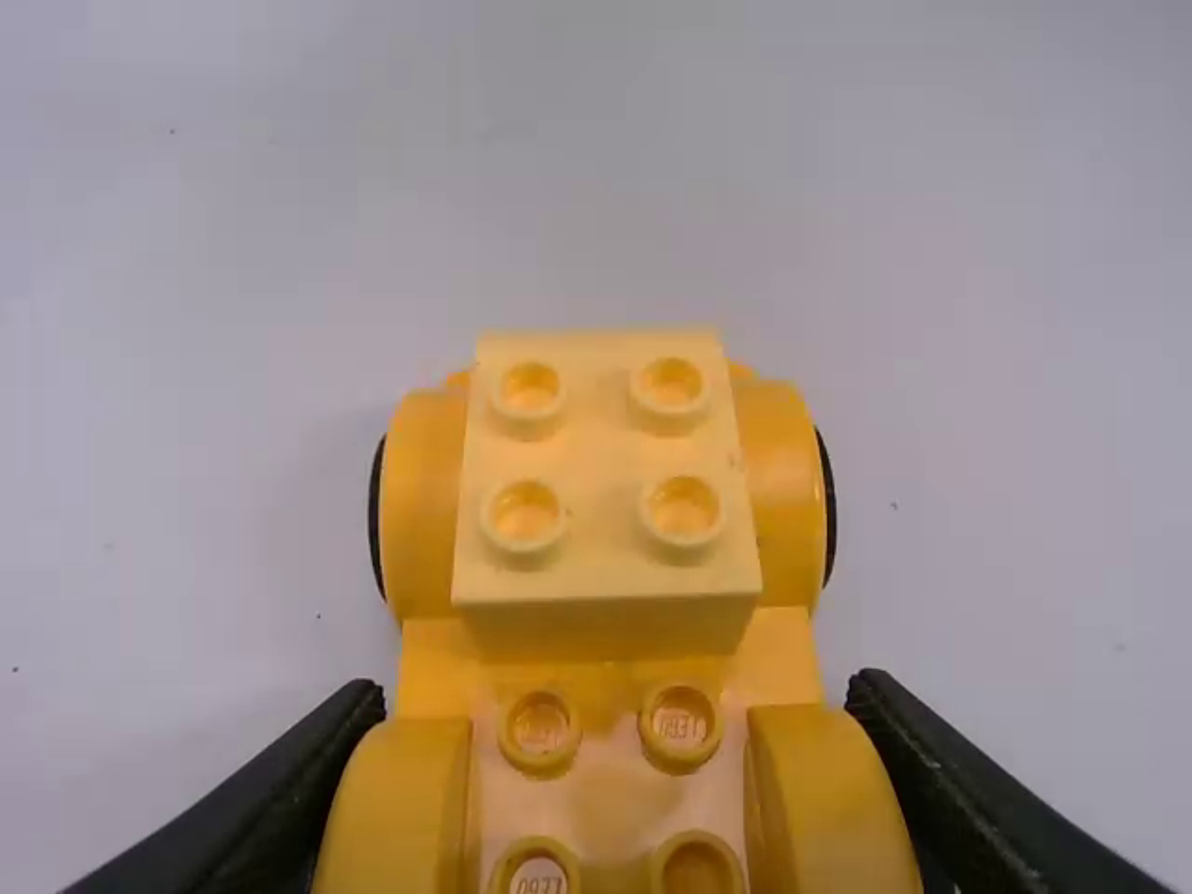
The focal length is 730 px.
depth order the black wheel @ (375,541) vs the yellow block @ (606,544) - farther: the black wheel
the yellow block @ (606,544) real width: 32 millimeters
